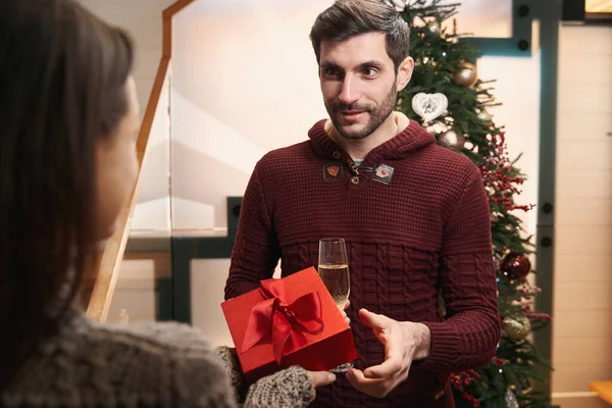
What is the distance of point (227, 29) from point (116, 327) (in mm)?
3317

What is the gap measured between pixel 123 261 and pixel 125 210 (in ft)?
0.72

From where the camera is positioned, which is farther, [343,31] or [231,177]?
[231,177]

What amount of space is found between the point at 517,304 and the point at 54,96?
2.85 meters

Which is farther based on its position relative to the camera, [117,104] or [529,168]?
[529,168]

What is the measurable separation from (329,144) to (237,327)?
568mm

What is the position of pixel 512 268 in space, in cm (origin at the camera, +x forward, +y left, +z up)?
(277, -94, -29)

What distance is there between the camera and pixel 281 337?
4.02 feet

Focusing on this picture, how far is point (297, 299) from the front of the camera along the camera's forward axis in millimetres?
1254

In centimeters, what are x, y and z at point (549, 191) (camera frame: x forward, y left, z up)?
(371, -148, 8)

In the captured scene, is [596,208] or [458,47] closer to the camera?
[458,47]

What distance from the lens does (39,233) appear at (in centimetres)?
56

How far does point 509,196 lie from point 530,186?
3.41 ft

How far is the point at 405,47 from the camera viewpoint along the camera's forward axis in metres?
1.65

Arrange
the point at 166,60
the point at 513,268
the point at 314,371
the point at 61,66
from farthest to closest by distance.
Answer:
the point at 166,60 > the point at 513,268 > the point at 314,371 > the point at 61,66

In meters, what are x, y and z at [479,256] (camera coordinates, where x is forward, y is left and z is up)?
(1.49, -0.43, -0.13)

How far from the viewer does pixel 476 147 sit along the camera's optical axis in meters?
3.23

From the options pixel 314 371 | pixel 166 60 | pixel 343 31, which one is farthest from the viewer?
pixel 166 60

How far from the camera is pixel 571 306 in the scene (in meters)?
3.90

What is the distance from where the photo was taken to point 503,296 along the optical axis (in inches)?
113

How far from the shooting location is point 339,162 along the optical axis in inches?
63.6

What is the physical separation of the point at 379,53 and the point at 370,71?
0.05 m

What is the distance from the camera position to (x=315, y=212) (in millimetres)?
1565
